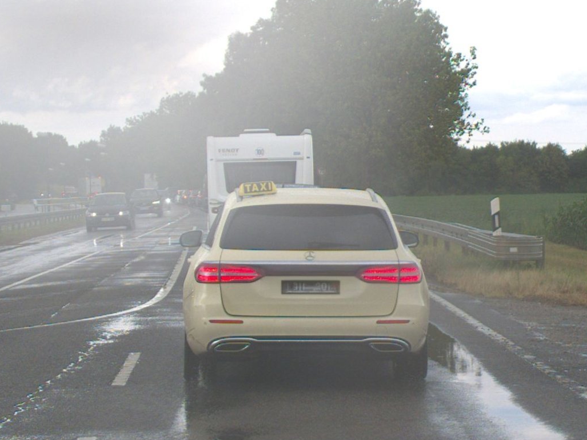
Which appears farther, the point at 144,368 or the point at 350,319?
the point at 144,368

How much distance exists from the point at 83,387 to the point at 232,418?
4.79ft

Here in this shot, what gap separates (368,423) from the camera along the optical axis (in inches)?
475

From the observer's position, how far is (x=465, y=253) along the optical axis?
3343 centimetres

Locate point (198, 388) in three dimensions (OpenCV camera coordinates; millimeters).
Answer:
(-676, 1193, 13978)

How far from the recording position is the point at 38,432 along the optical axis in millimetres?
11942

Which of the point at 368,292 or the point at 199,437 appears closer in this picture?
the point at 199,437

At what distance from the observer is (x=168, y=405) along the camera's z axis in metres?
13.4

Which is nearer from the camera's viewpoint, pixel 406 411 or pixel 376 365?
pixel 406 411

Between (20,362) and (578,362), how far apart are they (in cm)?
465

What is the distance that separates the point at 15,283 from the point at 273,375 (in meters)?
16.3

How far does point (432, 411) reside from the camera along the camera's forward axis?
12.9m

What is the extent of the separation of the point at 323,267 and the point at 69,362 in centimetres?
361

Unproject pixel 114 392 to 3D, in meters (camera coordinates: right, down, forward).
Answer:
(-1.27, 1.21, 13.88)

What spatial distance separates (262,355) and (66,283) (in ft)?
52.9

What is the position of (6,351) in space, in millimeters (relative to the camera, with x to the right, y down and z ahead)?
(-2604, 1179, 17751)

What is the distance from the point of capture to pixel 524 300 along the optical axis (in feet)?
80.7

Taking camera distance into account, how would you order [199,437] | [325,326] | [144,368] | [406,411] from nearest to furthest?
[199,437]
[406,411]
[325,326]
[144,368]

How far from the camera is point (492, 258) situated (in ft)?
101

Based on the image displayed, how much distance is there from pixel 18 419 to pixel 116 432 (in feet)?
3.19

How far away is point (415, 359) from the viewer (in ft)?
45.8

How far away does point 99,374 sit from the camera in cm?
1541

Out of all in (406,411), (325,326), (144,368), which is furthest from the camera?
(144,368)
